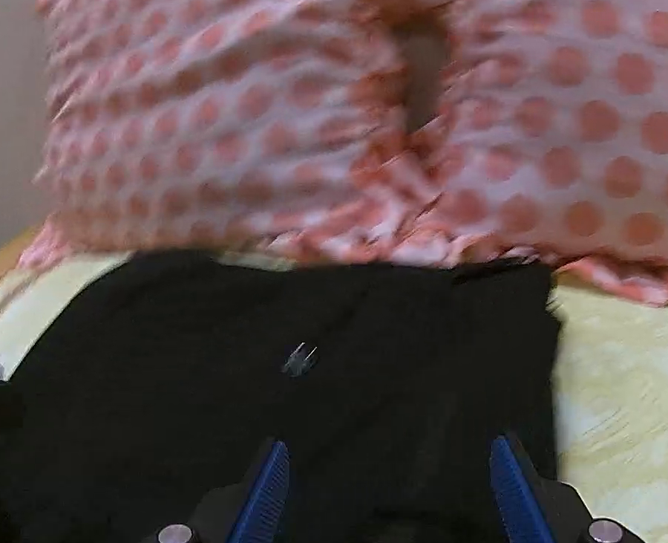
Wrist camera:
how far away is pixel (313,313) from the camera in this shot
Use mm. around 239 mm
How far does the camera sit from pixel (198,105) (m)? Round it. around 0.37 m
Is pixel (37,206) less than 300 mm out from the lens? no
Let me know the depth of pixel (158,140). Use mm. around 384 mm
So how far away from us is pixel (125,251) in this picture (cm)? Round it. around 44 cm
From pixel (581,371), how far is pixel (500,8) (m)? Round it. around 0.25 m
